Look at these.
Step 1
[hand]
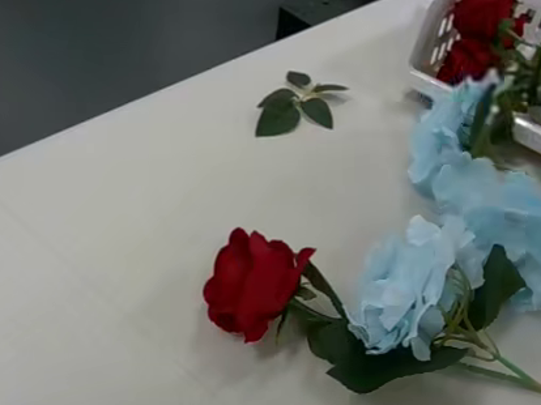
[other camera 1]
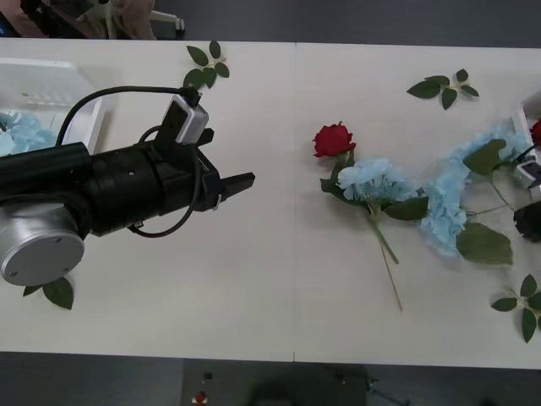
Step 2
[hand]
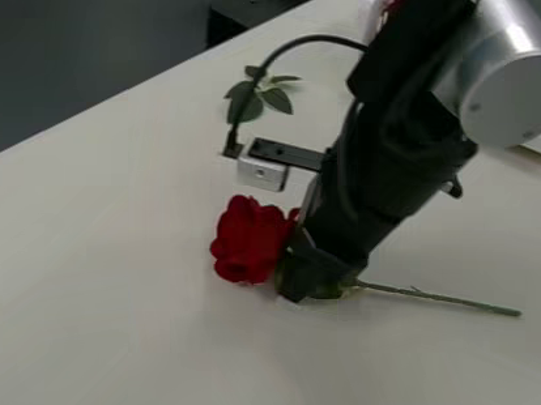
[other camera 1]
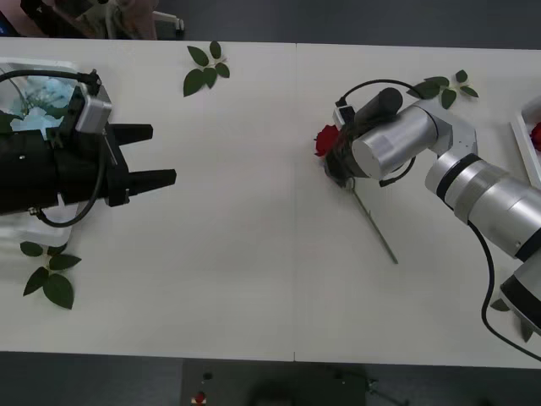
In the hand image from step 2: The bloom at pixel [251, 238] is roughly 65 mm across.
